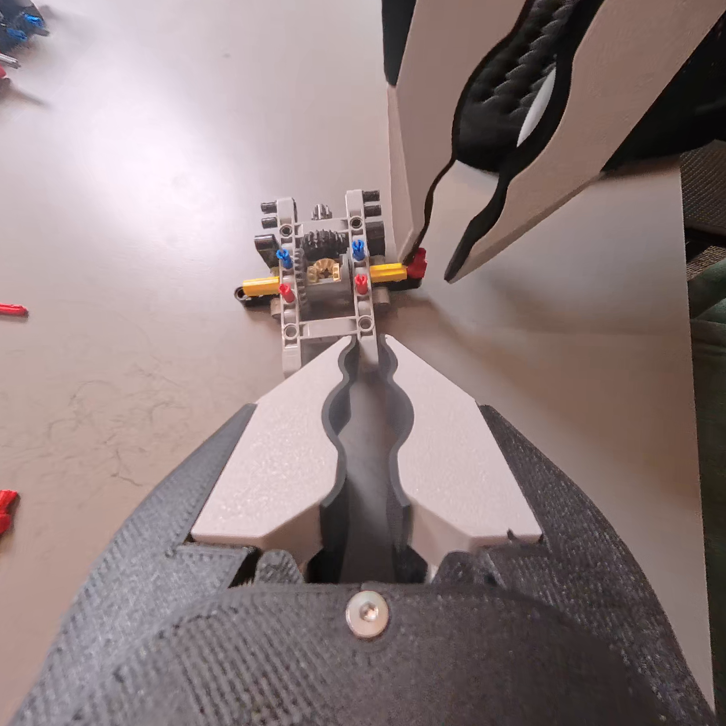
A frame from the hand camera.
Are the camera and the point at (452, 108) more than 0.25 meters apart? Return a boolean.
False
